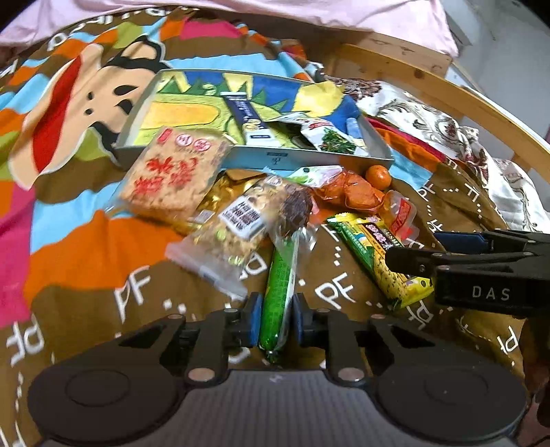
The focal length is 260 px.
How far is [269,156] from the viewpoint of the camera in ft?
0.911

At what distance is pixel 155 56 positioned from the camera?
0.358 metres

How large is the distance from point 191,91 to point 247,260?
0.367 meters

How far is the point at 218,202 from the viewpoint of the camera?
0.210 m

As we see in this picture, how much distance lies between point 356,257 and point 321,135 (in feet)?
0.652

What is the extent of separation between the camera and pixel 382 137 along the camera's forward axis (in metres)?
0.345

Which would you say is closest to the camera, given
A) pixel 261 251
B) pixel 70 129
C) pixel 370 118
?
pixel 261 251

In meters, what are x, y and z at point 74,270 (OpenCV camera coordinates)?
(-0.130, 0.020, 0.124)

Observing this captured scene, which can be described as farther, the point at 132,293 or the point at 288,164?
the point at 288,164

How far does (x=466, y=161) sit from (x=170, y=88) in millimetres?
518

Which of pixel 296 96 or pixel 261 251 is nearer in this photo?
pixel 261 251

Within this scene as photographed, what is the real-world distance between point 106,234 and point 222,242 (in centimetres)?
9.5

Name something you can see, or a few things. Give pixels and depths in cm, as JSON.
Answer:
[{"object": "green stick snack", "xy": [280, 275], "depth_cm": 16.1}]

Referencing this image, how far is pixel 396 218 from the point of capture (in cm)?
22.7

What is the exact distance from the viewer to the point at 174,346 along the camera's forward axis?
0.076 m

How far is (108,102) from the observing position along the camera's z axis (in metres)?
0.293

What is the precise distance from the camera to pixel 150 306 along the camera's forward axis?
0.128 meters

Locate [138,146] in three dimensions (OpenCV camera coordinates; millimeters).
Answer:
(-149, -99, 231)
